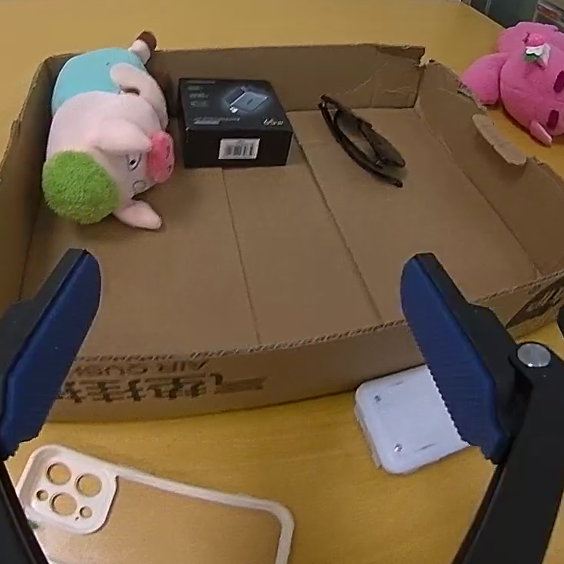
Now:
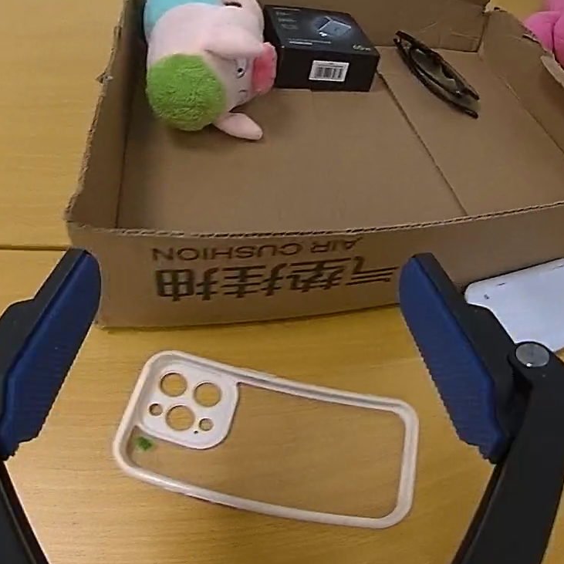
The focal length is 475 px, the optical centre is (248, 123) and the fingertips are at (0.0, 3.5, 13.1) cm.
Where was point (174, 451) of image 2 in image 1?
[58, 533]
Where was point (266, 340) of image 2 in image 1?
[146, 438]
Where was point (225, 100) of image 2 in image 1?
[117, 194]
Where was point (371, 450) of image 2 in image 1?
[245, 547]
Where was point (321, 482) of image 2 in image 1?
out of view
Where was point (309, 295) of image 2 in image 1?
[178, 401]
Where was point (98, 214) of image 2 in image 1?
out of view
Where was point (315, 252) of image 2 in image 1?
[165, 371]
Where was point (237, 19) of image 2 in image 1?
[129, 111]
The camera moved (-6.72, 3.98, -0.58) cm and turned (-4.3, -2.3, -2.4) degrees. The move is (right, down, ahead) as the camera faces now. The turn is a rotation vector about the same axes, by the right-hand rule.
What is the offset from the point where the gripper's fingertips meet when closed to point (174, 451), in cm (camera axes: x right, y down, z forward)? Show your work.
Same point in image 1: (58, 533)
Lens distortion: too large to triangulate
Depth by eye ~ 19.2 cm
Right of the camera ~ -3.6 cm
Down from the camera ~ 16.2 cm
From the fingertips = (right, down, depth) - fingertips = (-3.6, 16.2, 19.2) - (0.0, 3.5, 13.1) = (-3.6, 12.7, 6.1) cm
Between the fingers? no
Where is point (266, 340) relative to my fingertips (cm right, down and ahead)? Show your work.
Same point in image 1: (146, 438)
Lens distortion: too large to triangulate
Depth by eye ~ 25.1 cm
Right of the camera ~ 1.1 cm
Down from the camera ~ 12.4 cm
From the fingertips = (right, down, depth) - fingertips = (1.1, 12.4, 25.1) - (0.0, 3.5, 13.1) = (1.1, 8.9, 12.0) cm
Between the fingers? no
